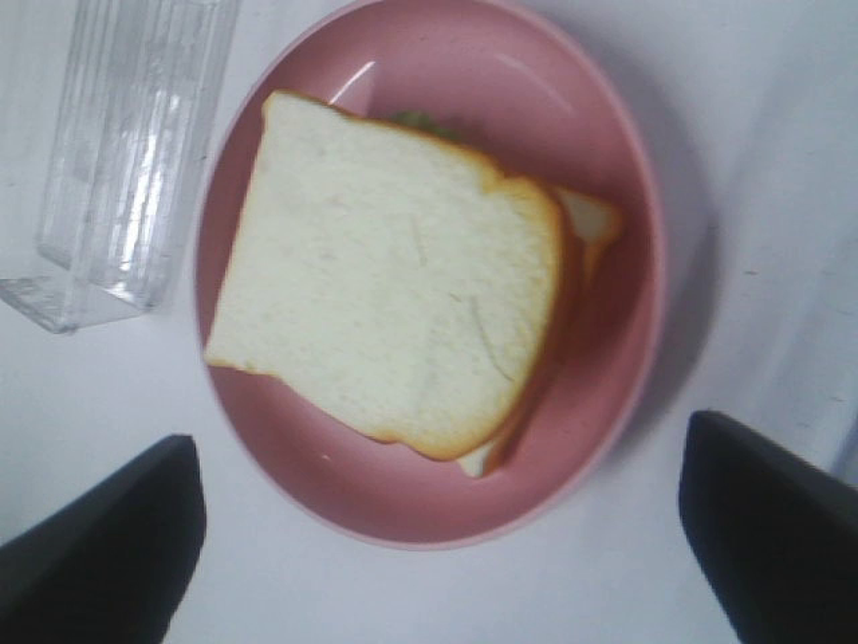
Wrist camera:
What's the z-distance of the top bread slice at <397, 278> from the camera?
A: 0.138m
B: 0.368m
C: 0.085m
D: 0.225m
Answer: D
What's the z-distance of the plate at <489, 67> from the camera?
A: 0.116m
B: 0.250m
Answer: B
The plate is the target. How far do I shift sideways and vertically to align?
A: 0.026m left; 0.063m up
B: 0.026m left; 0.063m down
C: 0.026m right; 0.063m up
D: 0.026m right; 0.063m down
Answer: C
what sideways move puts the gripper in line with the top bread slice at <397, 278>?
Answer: 0.008m left
